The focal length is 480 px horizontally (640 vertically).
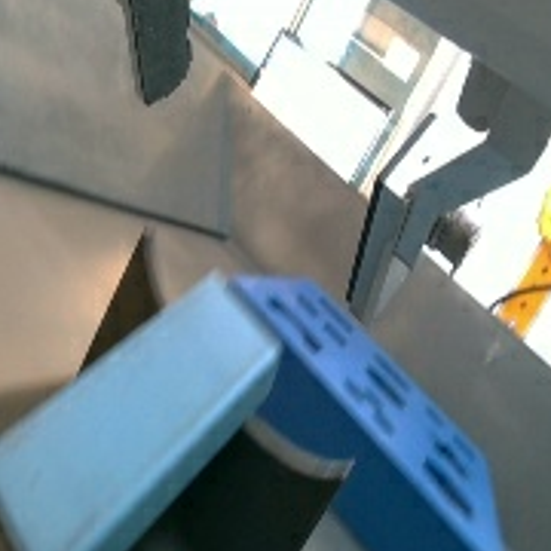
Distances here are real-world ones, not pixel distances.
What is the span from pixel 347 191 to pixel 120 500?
54.3 cm

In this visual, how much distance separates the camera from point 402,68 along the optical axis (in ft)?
10.519

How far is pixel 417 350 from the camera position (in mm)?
592

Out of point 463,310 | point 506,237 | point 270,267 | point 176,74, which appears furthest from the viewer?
point 506,237

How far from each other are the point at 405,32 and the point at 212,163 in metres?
2.941

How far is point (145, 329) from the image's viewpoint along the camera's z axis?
0.579 ft

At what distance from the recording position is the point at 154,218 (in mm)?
521

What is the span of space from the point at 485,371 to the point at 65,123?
49.1 centimetres

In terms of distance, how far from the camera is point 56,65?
1.323ft

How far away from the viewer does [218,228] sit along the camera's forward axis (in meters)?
0.651

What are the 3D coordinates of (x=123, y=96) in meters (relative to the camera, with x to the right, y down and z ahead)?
(-0.160, -0.142, 0.488)

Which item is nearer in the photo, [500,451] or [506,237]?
[500,451]

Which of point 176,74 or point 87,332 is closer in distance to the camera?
point 176,74

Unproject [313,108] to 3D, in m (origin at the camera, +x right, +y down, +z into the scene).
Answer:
(0.188, -0.626, 2.398)

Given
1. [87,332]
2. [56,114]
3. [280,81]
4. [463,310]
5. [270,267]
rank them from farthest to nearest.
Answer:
[280,81], [270,267], [463,310], [56,114], [87,332]

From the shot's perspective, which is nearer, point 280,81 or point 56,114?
point 56,114

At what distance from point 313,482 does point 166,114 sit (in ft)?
1.487

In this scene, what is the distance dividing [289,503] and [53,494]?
0.088 meters

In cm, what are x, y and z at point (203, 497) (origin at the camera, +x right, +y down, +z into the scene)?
(-3.0, 7.0, 20.0)

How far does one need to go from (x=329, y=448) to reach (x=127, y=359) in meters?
0.199

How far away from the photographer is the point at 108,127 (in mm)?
460

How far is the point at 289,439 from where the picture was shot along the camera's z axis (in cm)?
34.2

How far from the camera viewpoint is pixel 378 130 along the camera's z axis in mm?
2318
